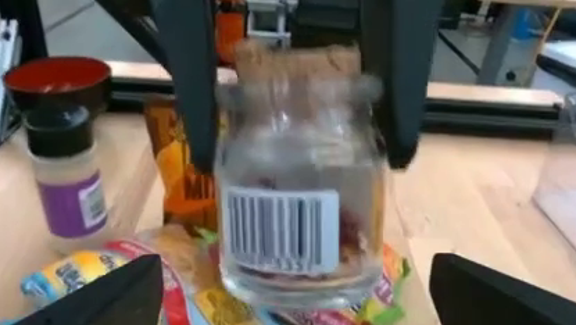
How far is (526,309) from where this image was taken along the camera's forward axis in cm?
7.6

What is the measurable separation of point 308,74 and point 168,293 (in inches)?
8.62

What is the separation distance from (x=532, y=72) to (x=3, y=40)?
6.788 ft

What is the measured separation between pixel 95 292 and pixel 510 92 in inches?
29.00

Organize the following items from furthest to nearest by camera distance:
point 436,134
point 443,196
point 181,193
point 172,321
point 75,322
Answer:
point 436,134
point 443,196
point 181,193
point 172,321
point 75,322

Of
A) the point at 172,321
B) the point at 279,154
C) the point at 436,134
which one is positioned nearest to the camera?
the point at 279,154

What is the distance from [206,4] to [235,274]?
0.200 feet

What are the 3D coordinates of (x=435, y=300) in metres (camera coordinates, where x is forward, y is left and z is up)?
(0.106, -0.034, -0.033)

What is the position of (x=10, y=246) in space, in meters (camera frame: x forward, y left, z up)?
(0.335, 0.222, -0.067)

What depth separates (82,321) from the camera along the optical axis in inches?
2.57

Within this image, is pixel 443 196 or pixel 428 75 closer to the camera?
pixel 428 75

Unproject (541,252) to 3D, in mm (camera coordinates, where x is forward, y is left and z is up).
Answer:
(396, -217, -78)

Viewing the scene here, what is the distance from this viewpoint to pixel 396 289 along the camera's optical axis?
11.77 inches

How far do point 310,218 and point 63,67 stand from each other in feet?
1.660

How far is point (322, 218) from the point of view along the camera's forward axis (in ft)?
0.305

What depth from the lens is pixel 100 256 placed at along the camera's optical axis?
0.941 ft

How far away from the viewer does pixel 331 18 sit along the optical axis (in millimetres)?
497

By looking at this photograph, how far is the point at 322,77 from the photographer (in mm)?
92

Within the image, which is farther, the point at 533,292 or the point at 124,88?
the point at 124,88

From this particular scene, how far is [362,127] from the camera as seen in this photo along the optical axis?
0.096 m

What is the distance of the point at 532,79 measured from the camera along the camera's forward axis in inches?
80.12
